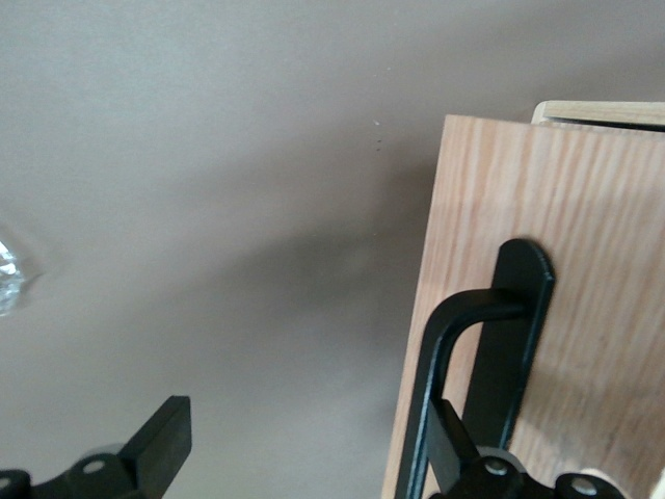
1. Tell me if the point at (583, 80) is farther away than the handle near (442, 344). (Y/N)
Y.
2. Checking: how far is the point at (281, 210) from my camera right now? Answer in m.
Approx. 0.361 m.
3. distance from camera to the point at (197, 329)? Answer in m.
Approx. 0.386 m.
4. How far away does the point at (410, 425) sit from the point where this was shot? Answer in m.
Approx. 0.157 m.
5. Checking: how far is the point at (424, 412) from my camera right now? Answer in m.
Approx. 0.148 m.
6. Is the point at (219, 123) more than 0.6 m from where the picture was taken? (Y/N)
N.
